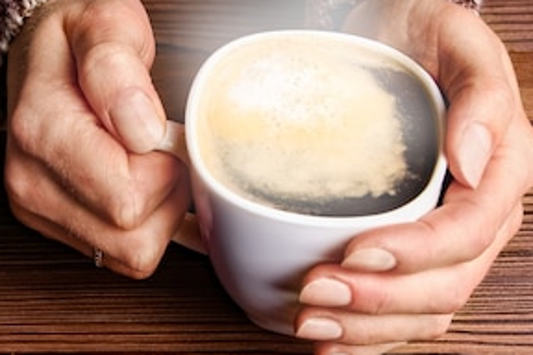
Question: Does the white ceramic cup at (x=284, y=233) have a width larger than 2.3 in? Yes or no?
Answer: yes

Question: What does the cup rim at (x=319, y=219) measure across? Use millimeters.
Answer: 84 mm

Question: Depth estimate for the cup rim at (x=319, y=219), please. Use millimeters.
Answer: 534 mm

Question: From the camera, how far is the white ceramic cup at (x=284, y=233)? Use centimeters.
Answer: 54.1 cm

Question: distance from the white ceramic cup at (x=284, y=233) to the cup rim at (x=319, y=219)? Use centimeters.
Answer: 1.3 cm

